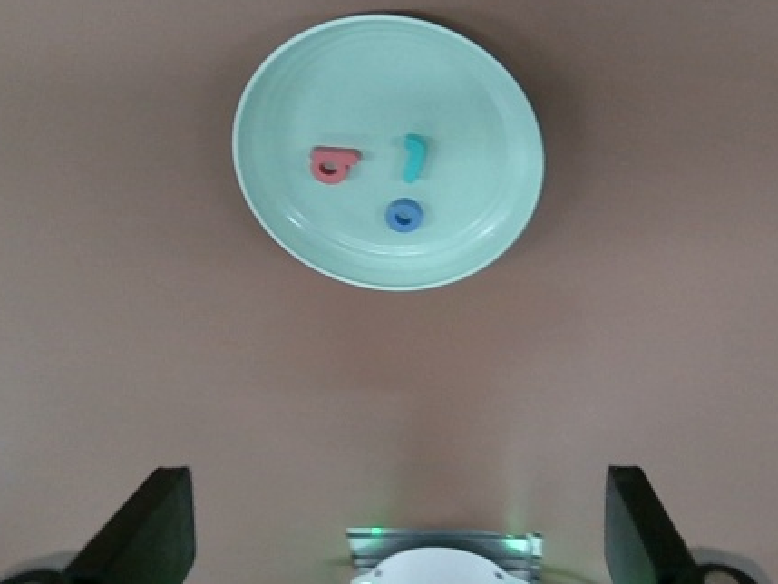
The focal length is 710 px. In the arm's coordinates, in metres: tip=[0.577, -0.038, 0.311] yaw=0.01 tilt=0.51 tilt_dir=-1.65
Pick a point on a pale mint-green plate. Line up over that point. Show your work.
Pale mint-green plate: at (361, 82)
Spot straight below the gripper: (451, 39)
Offset right in the image ≈ -0.057 m
Offset up in the image ≈ -0.032 m
Image right, in the arm's axes = (cos(yaw), sin(yaw)) = (cos(0.01), sin(0.01)) = (1.000, 0.010)
Image up, in the arm's axes = (-sin(yaw), cos(yaw)) = (-0.010, 1.000)
Move = offset right · image right + offset up · image up = -0.057 · (1.000, 0.010) + (-0.032) · (-0.010, 1.000) = (-0.057, -0.033) m
New position = tip + move = (0.577, -0.038) + (-0.057, -0.033) = (0.520, -0.071) m
Length of the move = √((-0.057)² + (-0.033)²) = 0.066 m
Already lined up (within 0.02 m)? 0.066 ≥ 0.02, so no
